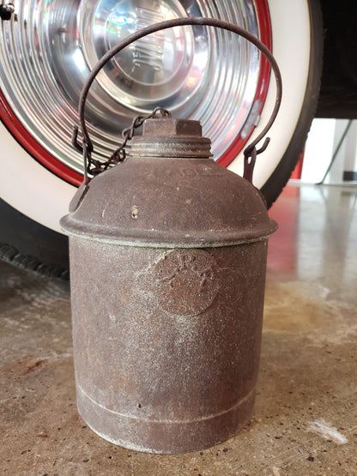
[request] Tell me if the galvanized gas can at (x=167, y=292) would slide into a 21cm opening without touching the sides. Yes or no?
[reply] yes
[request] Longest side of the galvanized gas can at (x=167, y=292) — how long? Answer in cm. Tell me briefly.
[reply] I make the galvanized gas can at (x=167, y=292) about 28.8cm.
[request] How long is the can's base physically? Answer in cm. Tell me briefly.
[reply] That's around 14.2cm.
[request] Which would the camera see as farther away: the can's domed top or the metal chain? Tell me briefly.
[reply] Farther: the metal chain
